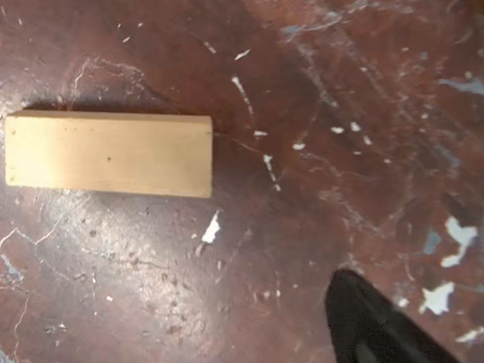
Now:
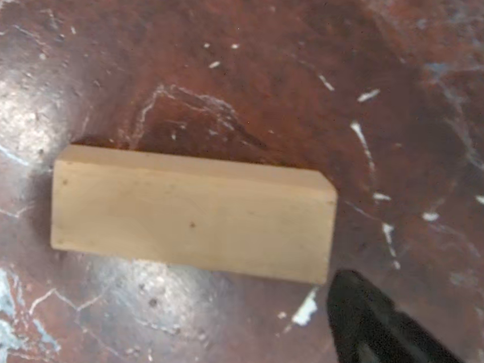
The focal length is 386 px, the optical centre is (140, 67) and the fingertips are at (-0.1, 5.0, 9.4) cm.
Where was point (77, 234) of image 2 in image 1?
[24, 172]
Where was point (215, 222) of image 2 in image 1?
[125, 154]
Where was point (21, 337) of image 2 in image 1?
out of view
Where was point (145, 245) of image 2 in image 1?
[75, 177]
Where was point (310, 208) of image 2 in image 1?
[193, 138]
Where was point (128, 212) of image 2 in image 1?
[61, 153]
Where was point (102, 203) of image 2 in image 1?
[41, 147]
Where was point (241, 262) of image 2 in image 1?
[147, 185]
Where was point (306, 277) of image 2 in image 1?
[196, 192]
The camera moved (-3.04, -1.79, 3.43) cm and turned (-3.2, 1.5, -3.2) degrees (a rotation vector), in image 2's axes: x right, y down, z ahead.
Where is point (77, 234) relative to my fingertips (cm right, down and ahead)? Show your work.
In image 1: (24, 172)
Lens distortion: small
Without the rotation = (24, 172) rotated by (3.2, -1.5, 3.2) degrees = (9, 143)
Disparity in y = 143 - 234 = -91 px
Pixels from centre = 143 - 67 = 76 px
Depth = (focal length · move down - pixels from centre · move ahead) / disparity = (386 · (-1.79) - 76 · 3.43) / (-91) = (-690.94 - 260.68) / (-91) = -951.62 / (-91) = 10.5 cm
Right of the camera ≈ -1.7 cm
Down from the camera ≈ 4.2 cm
Offset = (right, down, depth) - fingertips = (-1.7, 4.2, 10.5) - (-0.1, 5.0, 9.4) = (-1.6, -0.8, 1.1) cm
Is that point where the fingertips would close? maybe
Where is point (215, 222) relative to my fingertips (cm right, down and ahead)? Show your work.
In image 1: (125, 154)
Lens distortion: small
Without the rotation = (125, 154) rotated by (3.2, -1.5, 3.2) degrees = (111, 130)
Disparity in x = 111 - 215 = -104 px
Pixels from centre = 111 - 140 = -29 px
Depth = (focal length · move right - pixels from centre · move ahead) / disparity = (386 · (-3.04) - (-29) · 3.43) / (-104) = (-1173.44 - (-99.47)) / (-104) = -1073.97 / (-104) = 10.3 cm
Right of the camera ≈ 2.0 cm
Down from the camera ≈ 3.9 cm
Offset = (right, down, depth) - fingertips = (2.0, 3.9, 10.3) - (-0.1, 5.0, 9.4) = (2.1, -1.1, 0.9) cm
Is that point where the fingertips would close? maybe
